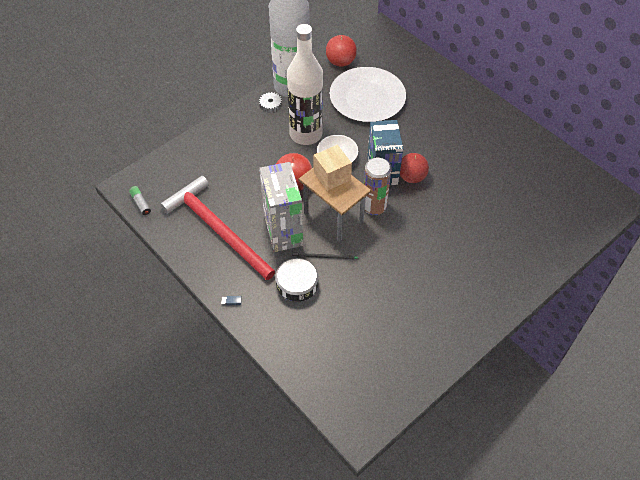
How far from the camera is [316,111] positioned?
164.0 cm

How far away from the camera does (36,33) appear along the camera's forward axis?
3.227 m

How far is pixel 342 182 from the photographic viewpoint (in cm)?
150.6

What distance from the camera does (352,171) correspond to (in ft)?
5.493

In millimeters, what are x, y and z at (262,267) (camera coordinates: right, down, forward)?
(-115, 55, 1503)

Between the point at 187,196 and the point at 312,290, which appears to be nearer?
the point at 312,290

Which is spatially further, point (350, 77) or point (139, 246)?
point (139, 246)

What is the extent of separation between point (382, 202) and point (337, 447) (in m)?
0.517

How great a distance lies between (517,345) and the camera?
7.890 feet

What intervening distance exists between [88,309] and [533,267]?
1530mm

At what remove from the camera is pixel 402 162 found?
63.93 inches

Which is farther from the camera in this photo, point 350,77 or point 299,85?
point 350,77

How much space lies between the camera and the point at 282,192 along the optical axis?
1.441m

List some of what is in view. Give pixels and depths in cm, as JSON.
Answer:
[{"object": "block", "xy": [332, 167], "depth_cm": 146.4}, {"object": "plate", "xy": [367, 94], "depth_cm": 180.2}]

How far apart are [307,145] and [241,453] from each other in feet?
3.259

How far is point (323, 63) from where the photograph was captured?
186.8 centimetres

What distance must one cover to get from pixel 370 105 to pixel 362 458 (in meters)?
0.843

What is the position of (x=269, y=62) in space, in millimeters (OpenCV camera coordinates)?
(-210, -738, 3131)
